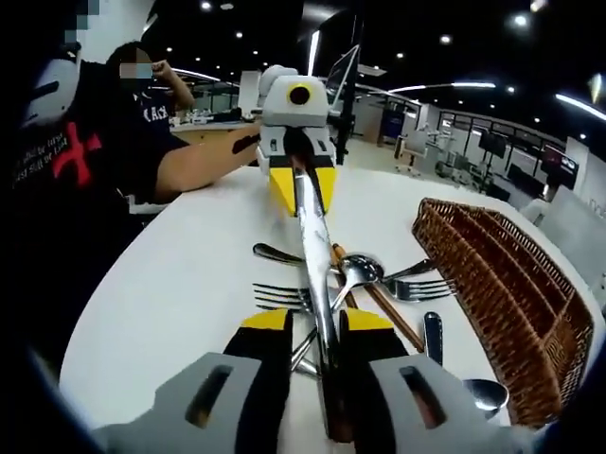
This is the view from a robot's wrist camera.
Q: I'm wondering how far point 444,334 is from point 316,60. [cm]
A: The distance is about 560.0 centimetres.
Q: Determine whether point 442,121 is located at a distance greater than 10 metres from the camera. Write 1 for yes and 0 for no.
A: 0
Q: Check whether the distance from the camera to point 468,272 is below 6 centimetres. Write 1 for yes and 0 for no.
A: 0
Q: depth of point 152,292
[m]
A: Roughly 0.125 metres.
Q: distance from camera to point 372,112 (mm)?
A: Estimated at 4935 millimetres.
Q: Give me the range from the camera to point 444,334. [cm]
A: Looks like 12.9 centimetres.
